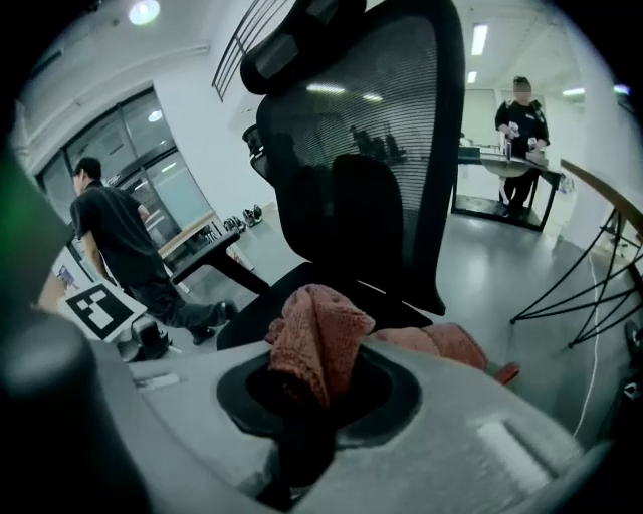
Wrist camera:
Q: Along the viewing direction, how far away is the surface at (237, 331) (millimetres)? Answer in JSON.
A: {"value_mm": 411}
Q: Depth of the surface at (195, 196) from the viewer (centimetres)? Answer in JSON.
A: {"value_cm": 278.6}
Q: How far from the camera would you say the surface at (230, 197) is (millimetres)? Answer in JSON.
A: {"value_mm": 3131}
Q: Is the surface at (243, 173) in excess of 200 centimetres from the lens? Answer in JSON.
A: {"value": true}
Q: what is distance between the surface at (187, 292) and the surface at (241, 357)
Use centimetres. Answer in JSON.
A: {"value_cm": 266.7}
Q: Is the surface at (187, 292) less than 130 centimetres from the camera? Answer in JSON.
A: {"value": false}
